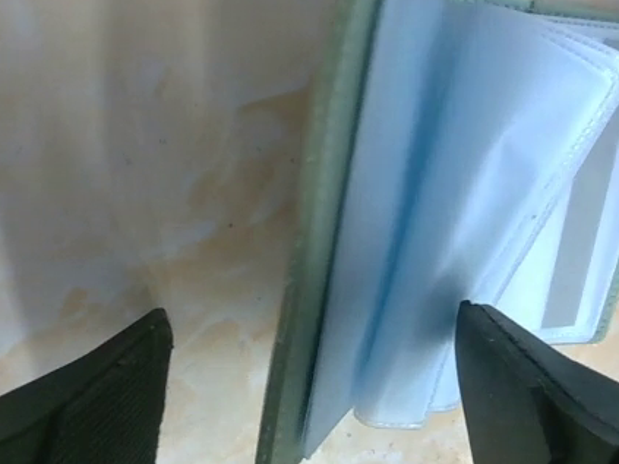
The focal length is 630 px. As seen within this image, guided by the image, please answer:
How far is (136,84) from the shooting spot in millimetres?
133

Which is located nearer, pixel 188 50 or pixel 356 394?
pixel 188 50

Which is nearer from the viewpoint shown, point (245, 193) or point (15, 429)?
point (15, 429)

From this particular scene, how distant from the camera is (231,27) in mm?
138

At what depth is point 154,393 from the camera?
129mm

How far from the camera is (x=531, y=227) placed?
5.57 inches

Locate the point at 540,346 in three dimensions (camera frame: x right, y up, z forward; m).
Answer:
(0.043, -0.021, 0.115)

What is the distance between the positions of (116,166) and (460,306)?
8.2 centimetres

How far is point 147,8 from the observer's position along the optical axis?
0.129 m

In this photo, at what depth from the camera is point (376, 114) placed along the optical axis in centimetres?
13.3

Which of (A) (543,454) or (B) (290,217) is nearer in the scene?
(A) (543,454)

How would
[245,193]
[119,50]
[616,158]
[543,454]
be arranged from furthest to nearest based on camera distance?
1. [616,158]
2. [245,193]
3. [119,50]
4. [543,454]

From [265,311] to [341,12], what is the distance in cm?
7.6

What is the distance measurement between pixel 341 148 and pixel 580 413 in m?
0.073

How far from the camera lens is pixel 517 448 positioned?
0.312ft

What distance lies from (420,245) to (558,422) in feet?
0.209

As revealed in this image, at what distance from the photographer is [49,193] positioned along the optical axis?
0.132m

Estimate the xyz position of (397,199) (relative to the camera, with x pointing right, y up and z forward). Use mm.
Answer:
(20, 7, 141)

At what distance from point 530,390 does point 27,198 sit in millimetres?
103

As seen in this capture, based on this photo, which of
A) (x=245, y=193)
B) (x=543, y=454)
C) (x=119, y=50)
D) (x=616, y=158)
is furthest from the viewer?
(x=616, y=158)

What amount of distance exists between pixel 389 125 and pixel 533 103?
0.097ft

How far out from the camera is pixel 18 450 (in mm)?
89

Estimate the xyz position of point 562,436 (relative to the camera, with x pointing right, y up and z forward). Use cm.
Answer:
(3.3, -2.7, 8.1)
